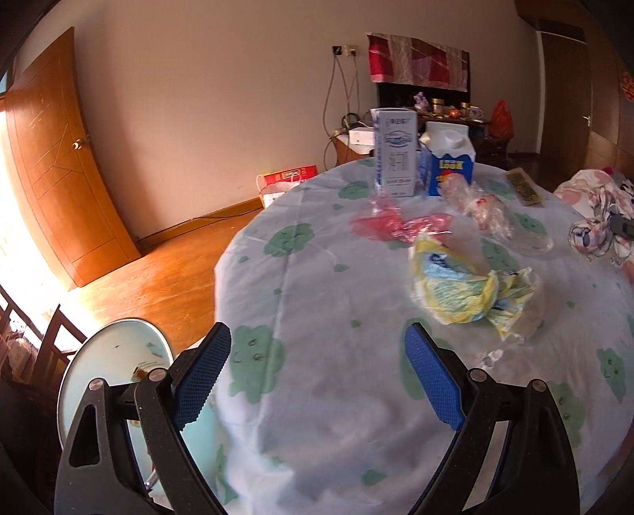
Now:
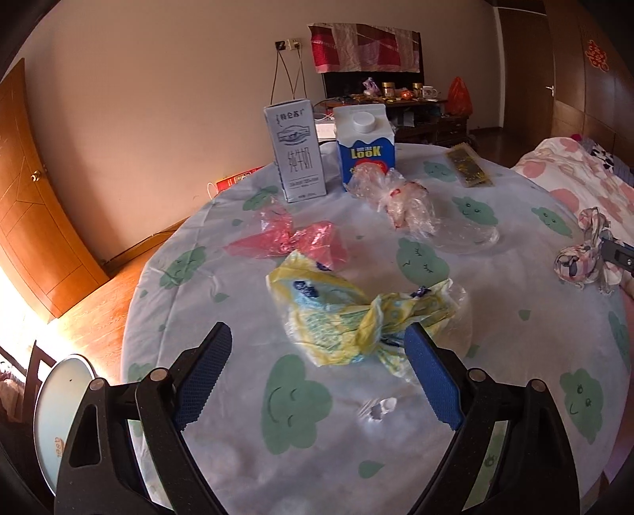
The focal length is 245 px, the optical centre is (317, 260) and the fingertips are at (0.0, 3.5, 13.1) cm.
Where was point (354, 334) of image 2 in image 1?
[478, 297]
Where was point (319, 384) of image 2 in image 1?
[444, 340]
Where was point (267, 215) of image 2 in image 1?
[378, 203]
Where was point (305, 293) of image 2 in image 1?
[440, 264]
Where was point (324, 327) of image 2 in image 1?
[450, 293]
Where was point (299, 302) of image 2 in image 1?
[430, 273]
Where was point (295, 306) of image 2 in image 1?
[421, 276]
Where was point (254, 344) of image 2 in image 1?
[383, 309]
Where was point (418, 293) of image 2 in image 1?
[512, 273]
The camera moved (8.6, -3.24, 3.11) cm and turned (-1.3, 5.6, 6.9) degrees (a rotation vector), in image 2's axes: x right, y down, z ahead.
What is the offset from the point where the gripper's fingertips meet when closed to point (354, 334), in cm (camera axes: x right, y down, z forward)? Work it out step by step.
Same point in image 1: (478, 297)
Lens distortion: too large to triangulate
Depth ≈ 13.2 cm
Right of the camera ≈ 2.1 cm
Down from the camera ≈ 4.2 cm
From the fingertips = (right, down, depth) - fingertips = (2.1, 4.2, 13.2) - (0.0, 3.5, 13.1) = (2.1, 0.7, 0.1) cm
Between the fingers? maybe
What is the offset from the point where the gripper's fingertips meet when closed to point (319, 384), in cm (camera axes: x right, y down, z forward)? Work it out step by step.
Same point in image 1: (444, 340)
Lens distortion: too large to triangulate
Depth ≈ 14.2 cm
Right of the camera ≈ 0.2 cm
Down from the camera ≈ 7.9 cm
From the fingertips = (right, down, depth) - fingertips = (0.2, 7.9, 14.2) - (0.0, 3.5, 13.1) = (0.2, 4.4, 1.1) cm
Between the fingers? no
